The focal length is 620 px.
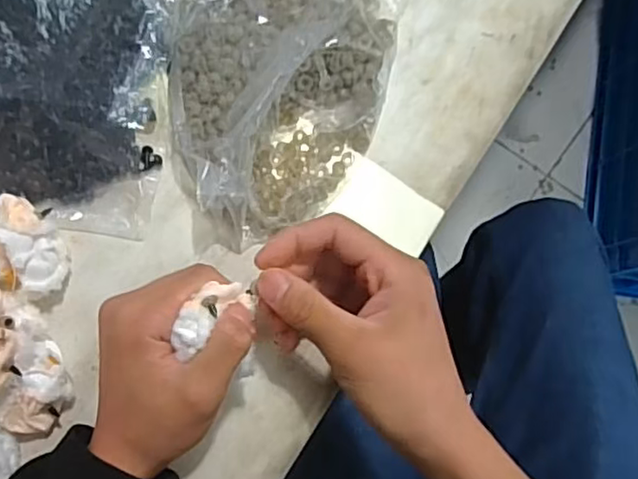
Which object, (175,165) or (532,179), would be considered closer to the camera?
(175,165)

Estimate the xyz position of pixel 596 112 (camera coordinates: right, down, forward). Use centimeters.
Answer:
(47.0, -21.5, 119.2)

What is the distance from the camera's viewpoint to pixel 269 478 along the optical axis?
0.358 meters

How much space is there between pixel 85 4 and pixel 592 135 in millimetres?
1019

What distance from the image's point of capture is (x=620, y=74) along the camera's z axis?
3.777ft

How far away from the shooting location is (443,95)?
418 millimetres

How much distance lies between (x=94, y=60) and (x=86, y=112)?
0.032 meters

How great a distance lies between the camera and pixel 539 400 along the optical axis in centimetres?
52.8

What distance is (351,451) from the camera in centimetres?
47.9

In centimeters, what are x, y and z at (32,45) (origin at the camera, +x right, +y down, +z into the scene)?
(-17.4, -11.7, 36.1)

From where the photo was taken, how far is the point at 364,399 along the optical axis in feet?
1.004

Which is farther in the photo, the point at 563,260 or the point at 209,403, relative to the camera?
the point at 563,260

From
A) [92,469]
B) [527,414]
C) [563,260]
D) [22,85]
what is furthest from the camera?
[563,260]

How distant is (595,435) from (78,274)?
0.397 m

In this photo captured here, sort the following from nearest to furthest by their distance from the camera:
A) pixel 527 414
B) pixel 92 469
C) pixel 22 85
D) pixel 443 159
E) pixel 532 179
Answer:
pixel 92 469
pixel 22 85
pixel 443 159
pixel 527 414
pixel 532 179

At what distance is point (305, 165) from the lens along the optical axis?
1.312ft

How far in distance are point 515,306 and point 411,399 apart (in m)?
0.297

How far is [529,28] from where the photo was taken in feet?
1.419

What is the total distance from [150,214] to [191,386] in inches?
5.38

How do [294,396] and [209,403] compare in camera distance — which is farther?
[294,396]

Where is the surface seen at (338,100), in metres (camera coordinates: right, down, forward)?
(0.009, -0.086, 0.406)

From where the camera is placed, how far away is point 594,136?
46.53 inches

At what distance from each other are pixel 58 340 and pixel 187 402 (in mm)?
123
